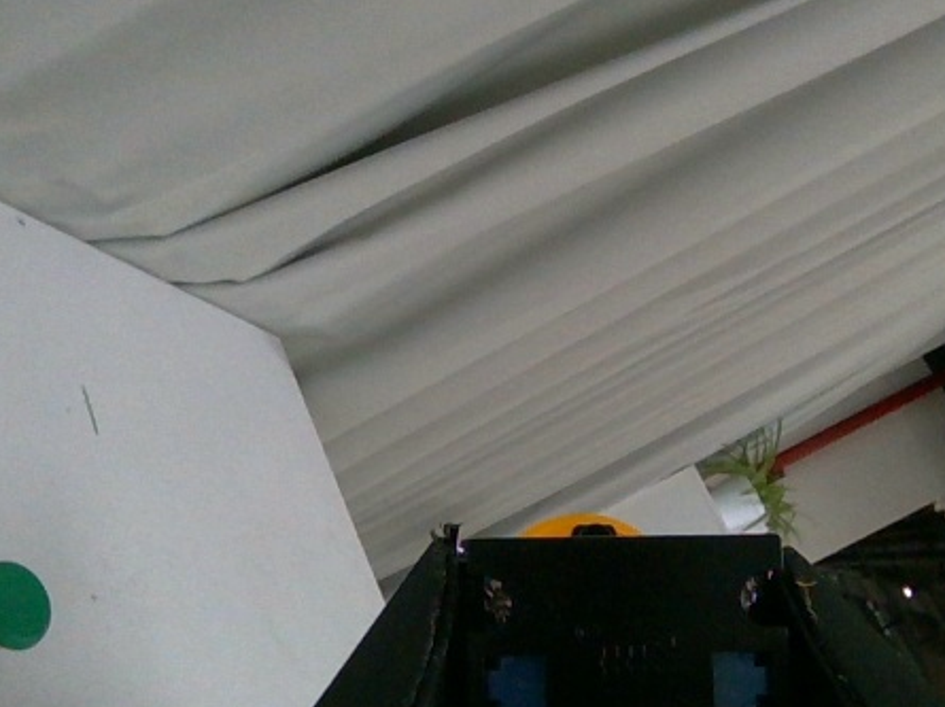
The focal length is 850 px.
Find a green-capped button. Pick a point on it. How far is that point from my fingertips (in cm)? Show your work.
Where the fingertips would meet: pixel (603, 542), depth: about 10.2 cm
Green-capped button: pixel (9, 601), depth: about 34.2 cm
Forward = object depth - fingertip depth = 34.2 - 10.2 = 24.0 cm
Right of the fingertips: about -22.1 cm
Down from the fingertips: about 7.6 cm
Distance = sqrt(forward^2 + right^2 + down^2) = sqrt(24.0^2 + (-22.1)^2 + 7.6^2) = 33.5 cm
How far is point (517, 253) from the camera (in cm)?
95.3
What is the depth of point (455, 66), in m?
0.64
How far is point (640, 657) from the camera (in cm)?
8.4
